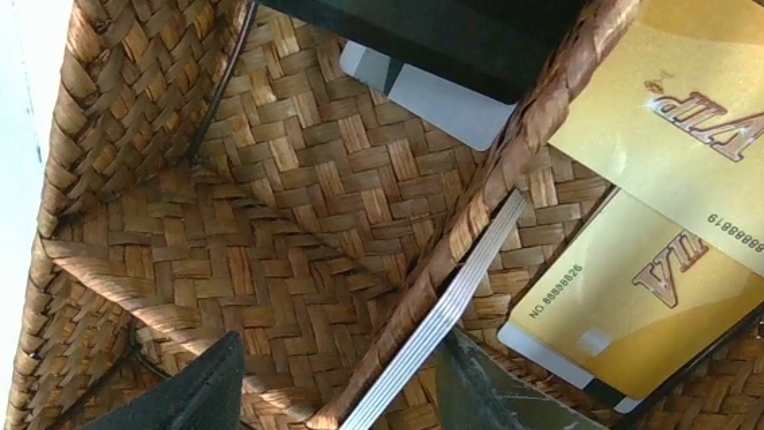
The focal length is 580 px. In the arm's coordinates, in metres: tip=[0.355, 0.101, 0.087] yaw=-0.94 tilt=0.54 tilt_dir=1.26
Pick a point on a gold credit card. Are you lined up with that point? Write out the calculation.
Gold credit card: at (735, 124)
Spot straight below the gripper: (408, 243)
Offset right in the picture ≈ 0.090 m
Offset up in the picture ≈ 0.050 m
Picture right, in the arm's axes = (cos(yaw), sin(yaw)) = (cos(-0.94), sin(-0.94)) = (0.590, -0.808)
Picture up, in the arm's axes = (-sin(yaw), cos(yaw)) = (0.808, 0.590)
Move = offset right · picture right + offset up · picture up = 0.090 · (0.590, -0.808) + 0.050 · (0.808, 0.590) = (0.093, -0.043) m
Goal = tip + move = (0.355, 0.101) + (0.093, -0.043) = (0.448, 0.058) m
Length of the move = √(0.093² + (-0.043)²) = 0.102 m
Lined up (within 0.02 m)? 0.102 ≥ 0.02, so no
